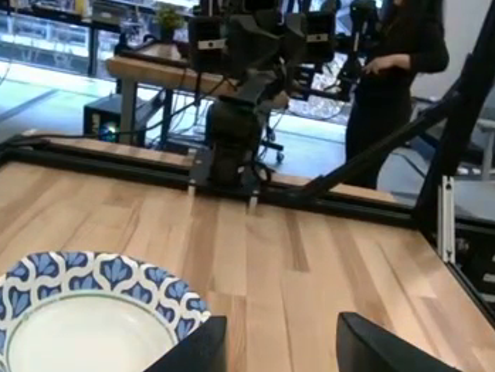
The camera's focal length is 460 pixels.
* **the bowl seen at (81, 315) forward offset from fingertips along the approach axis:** 25.7 cm.
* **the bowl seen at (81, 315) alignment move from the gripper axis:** 14.6 cm left, 12.9 cm down.
